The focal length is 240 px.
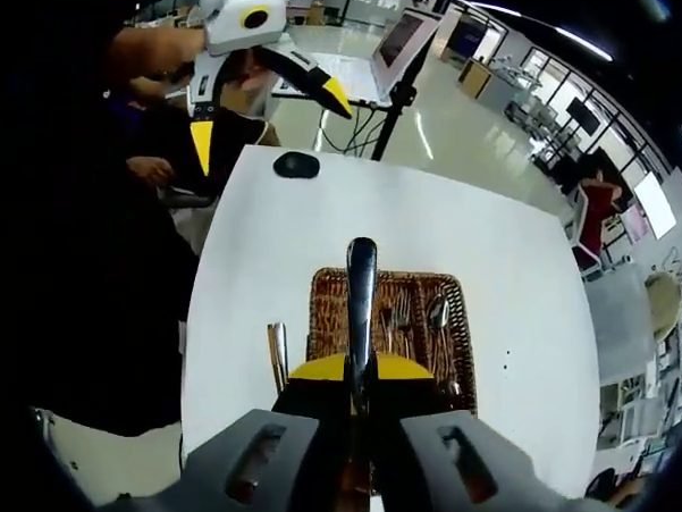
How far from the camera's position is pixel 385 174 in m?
0.557

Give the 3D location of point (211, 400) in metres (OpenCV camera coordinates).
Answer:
(-0.199, 0.218, 0.275)

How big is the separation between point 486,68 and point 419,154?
359.1cm

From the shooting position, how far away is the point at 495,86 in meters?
3.057

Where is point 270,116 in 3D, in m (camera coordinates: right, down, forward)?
(-0.675, -1.280, 1.882)

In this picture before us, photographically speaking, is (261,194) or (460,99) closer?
(261,194)

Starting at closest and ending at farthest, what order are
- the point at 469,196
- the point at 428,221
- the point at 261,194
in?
the point at 261,194 < the point at 428,221 < the point at 469,196

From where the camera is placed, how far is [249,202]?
0.445 metres

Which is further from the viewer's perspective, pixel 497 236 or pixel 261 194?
pixel 497 236

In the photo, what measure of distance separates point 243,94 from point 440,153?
2015 mm

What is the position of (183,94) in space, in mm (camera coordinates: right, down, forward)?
(-725, -701, 711)

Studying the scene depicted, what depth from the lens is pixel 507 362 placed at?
1.265 ft

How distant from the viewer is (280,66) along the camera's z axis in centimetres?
19.3

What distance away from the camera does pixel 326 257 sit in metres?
0.424

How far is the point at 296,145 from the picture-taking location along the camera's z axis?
1.783 m

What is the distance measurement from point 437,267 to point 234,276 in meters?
0.386

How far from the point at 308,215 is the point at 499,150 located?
3608 mm

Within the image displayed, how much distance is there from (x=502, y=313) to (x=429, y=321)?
0.215 metres

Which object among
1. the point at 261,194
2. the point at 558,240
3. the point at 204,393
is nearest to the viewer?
the point at 204,393

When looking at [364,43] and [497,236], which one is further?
[364,43]

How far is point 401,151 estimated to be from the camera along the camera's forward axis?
2.082m

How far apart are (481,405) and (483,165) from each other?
284.6 centimetres

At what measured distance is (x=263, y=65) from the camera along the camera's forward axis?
197 mm
